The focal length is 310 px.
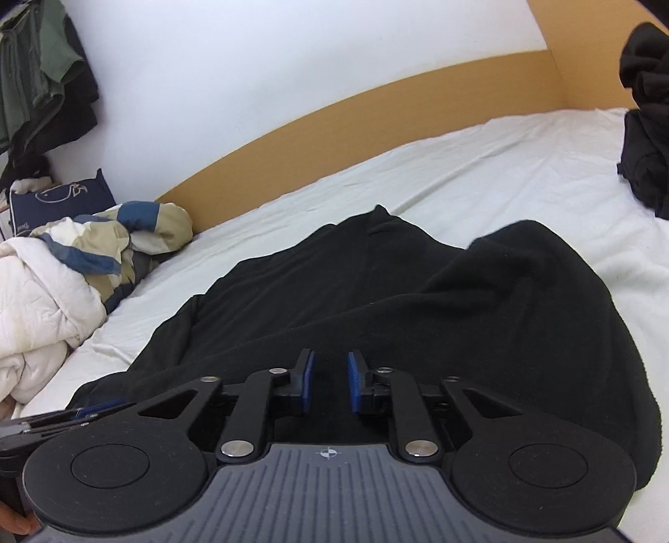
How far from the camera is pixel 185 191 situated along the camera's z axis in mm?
1075

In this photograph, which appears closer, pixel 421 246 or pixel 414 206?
pixel 421 246

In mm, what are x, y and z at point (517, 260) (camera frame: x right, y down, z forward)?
(108, -12, 159)

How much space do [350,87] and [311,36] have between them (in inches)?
9.06

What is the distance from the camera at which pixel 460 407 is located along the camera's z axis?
7.0cm

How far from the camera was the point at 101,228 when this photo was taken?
0.73m

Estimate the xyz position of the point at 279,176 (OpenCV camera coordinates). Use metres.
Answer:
(-0.177, -0.358, 1.008)

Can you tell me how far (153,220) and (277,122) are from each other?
548mm

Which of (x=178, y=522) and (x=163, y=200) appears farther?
(x=163, y=200)

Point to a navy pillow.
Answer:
(62, 200)

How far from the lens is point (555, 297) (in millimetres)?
141

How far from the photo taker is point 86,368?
46.4 centimetres

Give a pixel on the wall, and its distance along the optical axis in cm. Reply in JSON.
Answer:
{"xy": [139, 77], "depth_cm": 87.3}

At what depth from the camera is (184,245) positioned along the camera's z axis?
1.09 meters

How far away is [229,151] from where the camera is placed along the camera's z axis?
3.337ft

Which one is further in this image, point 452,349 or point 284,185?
point 284,185

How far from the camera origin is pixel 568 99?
70.2cm

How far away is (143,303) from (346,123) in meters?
0.79

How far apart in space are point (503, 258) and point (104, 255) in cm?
89.5
